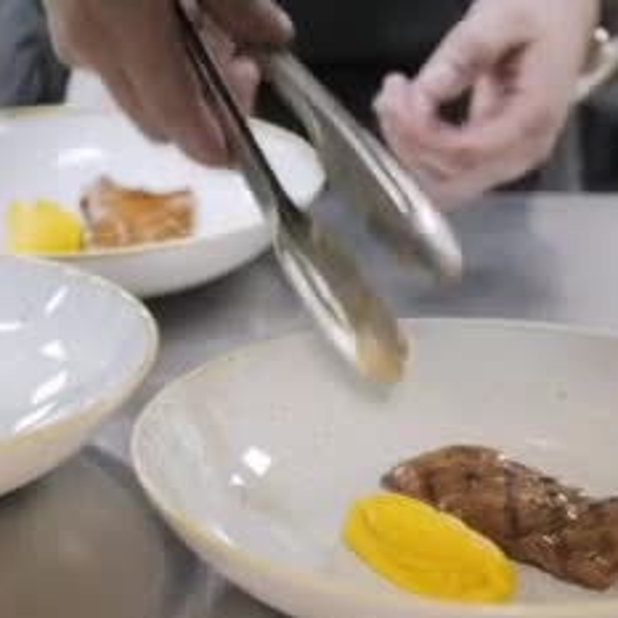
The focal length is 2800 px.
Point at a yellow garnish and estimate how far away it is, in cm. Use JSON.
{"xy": [425, 550], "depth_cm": 94.4}
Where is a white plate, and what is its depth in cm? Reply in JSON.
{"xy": [531, 407], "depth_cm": 106.6}
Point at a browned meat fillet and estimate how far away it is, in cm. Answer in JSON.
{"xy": [537, 515], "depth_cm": 96.2}
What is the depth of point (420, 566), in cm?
94.4
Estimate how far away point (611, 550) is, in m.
0.944
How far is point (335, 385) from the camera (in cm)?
106.5
